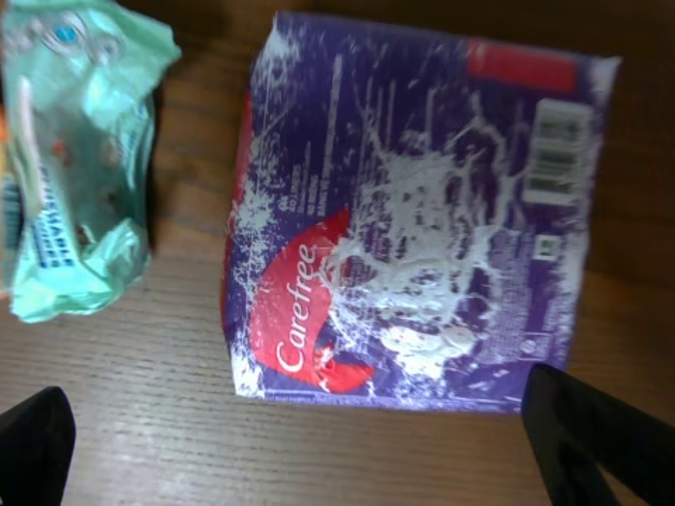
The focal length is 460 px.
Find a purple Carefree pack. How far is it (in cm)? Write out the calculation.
Location: (415, 224)
Endpoints: (384, 407), (439, 33)
Size in the image = sqrt((439 - 384)^2 + (407 - 33)^2) = 378 px
Real size ≈ 12.2 cm
Distance from the camera = focal length * real size / size in the image = 460 * 12.2 / 378 = 14.8 cm
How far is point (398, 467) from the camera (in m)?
0.211
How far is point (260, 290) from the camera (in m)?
0.142
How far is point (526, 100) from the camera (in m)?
0.143
